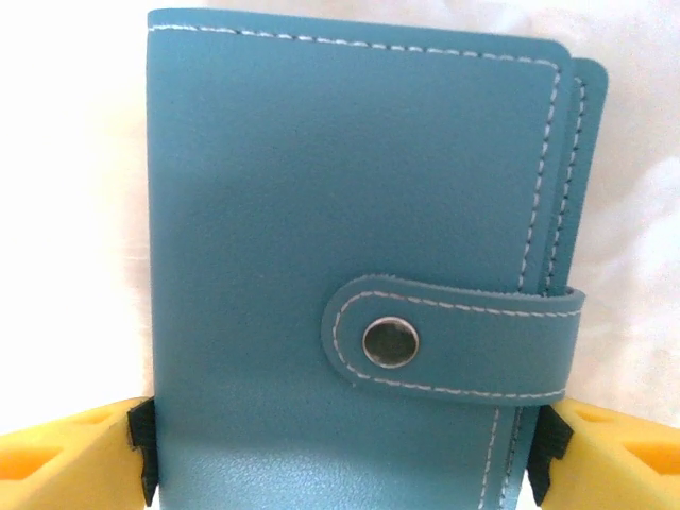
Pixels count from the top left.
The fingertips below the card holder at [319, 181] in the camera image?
Yes.
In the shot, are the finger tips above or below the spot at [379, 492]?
The finger tips appear above the spot at [379, 492] in the shot.
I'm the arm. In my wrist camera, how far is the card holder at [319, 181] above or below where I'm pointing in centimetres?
You need 5.4 cm up.
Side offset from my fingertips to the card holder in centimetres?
0.4 cm to the left or so.
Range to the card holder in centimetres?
Roughly 6.9 cm.
